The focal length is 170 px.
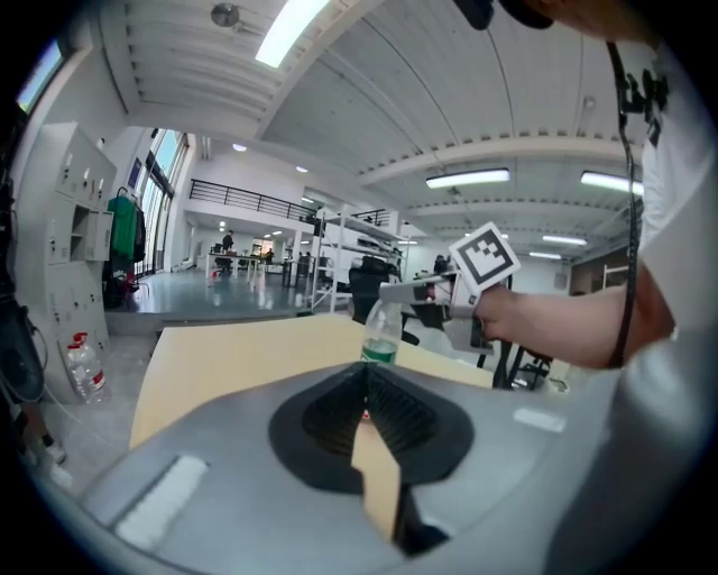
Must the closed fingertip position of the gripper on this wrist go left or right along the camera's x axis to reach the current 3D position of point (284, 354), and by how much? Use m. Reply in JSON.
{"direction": "left", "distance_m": 0.292}

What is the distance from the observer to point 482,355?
60.81 inches

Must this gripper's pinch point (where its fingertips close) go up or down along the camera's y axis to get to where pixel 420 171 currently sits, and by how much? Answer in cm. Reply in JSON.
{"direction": "up", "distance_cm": 187.0}

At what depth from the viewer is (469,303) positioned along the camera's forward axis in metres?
0.18

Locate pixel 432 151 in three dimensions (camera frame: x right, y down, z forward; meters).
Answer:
(0.975, -1.758, 1.840)

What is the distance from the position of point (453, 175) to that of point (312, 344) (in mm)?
2491

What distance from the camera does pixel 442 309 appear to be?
0.777 feet

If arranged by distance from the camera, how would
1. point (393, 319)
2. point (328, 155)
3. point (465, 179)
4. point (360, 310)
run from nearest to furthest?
point (393, 319)
point (360, 310)
point (465, 179)
point (328, 155)

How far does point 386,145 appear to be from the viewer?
76.35 inches

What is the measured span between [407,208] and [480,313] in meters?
4.45

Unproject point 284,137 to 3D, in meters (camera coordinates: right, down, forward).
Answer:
(-1.068, -2.044, 1.849)

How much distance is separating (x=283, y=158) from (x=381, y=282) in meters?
2.32

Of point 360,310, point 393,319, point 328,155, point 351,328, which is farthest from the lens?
point 328,155

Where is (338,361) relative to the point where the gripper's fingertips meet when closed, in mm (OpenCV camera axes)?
(-89, 246, 491)

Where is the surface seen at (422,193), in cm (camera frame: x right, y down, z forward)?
(131.2, -185.0, 320.6)

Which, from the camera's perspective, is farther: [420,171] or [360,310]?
[420,171]

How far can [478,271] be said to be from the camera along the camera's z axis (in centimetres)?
18.0

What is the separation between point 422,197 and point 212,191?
21.442 feet

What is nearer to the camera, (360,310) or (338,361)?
(338,361)

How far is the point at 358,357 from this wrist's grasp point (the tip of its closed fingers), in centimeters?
59.5

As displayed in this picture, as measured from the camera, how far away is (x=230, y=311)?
2103mm

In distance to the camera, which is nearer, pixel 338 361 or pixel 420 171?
pixel 338 361

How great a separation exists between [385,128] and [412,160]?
2.120ft

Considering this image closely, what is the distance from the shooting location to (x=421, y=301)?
0.736 ft

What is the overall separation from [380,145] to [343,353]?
256.1 centimetres

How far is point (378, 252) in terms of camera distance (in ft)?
9.56

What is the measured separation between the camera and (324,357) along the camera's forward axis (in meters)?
0.61
